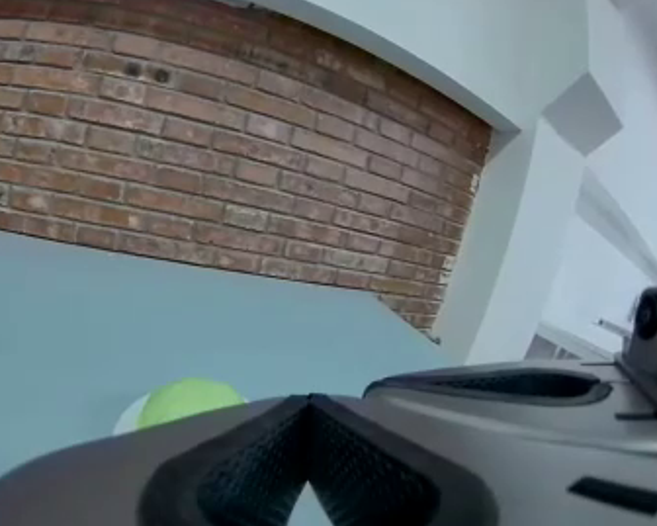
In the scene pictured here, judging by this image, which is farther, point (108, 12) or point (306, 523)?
point (108, 12)

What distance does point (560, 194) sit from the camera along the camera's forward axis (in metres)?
0.894

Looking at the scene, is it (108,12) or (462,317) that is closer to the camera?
(108,12)

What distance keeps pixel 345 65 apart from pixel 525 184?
2.149 feet

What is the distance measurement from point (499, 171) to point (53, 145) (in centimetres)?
129.3

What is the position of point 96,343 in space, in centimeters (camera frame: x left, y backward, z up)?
(29.9, -31.2, -10.7)

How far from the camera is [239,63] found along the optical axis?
1.986 feet

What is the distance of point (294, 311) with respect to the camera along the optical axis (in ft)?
2.021

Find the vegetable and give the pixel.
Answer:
[194, 399]

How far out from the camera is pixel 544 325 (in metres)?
1.222

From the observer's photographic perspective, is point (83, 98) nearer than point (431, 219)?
Yes

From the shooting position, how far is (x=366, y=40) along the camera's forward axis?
61.9cm

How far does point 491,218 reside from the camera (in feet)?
3.062

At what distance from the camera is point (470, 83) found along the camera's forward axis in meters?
0.715

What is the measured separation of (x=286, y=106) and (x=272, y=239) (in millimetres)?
345

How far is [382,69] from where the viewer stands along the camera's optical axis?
2.441 feet

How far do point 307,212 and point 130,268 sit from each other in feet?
1.509

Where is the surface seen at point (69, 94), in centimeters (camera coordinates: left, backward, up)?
(58.3, -46.9, 38.4)
